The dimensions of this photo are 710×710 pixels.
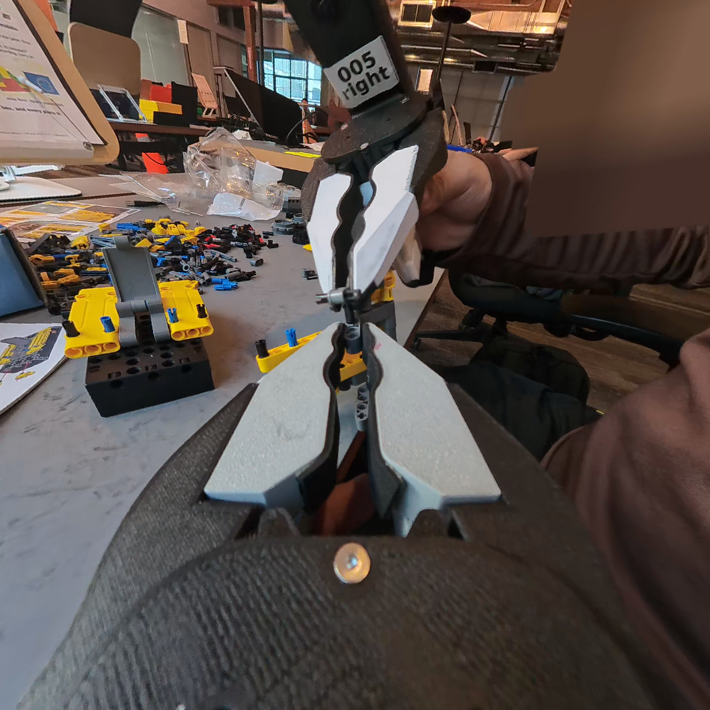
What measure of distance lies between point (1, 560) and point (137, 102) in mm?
2433

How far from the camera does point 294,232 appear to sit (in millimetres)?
434

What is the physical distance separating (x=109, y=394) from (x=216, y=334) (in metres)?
0.089

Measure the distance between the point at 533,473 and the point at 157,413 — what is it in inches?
7.18

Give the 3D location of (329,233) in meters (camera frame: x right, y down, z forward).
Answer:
(-0.014, -0.065, 0.160)

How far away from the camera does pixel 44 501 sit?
12.5 centimetres

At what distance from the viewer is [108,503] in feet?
0.417

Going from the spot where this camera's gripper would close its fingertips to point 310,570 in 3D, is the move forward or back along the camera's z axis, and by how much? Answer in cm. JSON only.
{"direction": "back", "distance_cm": 10.3}

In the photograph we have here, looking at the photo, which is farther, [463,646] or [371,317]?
[371,317]

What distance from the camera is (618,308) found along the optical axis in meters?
0.365

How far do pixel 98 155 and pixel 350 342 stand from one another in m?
0.623

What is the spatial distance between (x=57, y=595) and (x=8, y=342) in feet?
0.596

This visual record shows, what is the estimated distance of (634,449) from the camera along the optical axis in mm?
195

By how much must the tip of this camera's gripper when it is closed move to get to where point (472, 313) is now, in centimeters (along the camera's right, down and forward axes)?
(49.2, -15.9, 109.1)

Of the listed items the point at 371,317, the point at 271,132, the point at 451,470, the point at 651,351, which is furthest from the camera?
the point at 651,351

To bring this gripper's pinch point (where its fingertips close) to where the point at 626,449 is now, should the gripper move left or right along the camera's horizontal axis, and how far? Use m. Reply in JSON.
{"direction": "right", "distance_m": 0.184}

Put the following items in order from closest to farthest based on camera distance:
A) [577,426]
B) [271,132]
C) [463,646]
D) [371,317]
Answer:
1. [463,646]
2. [371,317]
3. [577,426]
4. [271,132]

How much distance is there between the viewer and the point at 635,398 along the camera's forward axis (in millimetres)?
231

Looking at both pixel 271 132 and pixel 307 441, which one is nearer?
pixel 307 441

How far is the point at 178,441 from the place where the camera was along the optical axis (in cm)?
15.5

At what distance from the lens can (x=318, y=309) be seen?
0.287 m

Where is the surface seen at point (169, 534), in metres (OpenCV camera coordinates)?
(-0.036, 0.034, 0.057)

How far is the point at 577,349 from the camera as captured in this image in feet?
5.409

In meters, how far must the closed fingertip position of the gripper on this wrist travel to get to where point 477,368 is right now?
0.295

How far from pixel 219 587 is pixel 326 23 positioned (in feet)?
0.794

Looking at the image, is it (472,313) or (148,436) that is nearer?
(148,436)

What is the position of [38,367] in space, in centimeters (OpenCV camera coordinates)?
(-19.3, 0.8, 18.1)
